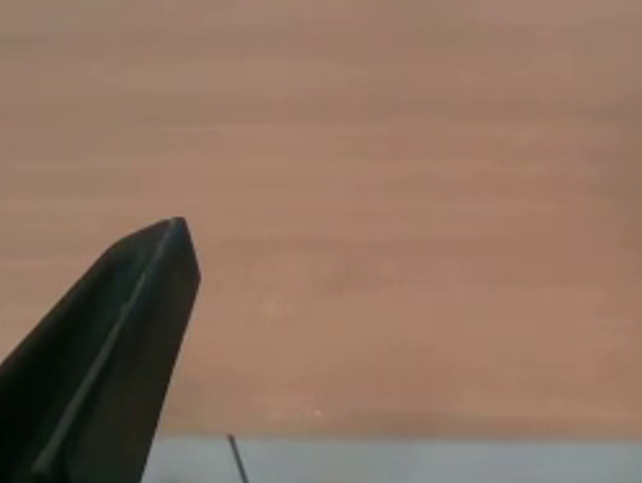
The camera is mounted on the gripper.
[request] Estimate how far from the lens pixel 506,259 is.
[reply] around 43.7 cm
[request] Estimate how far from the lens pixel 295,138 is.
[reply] around 55.0 cm
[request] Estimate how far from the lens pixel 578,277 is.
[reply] around 41.9 cm
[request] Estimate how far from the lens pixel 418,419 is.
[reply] around 36.2 cm
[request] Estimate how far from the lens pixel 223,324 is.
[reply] around 42.6 cm
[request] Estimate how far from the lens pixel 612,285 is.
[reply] around 41.3 cm
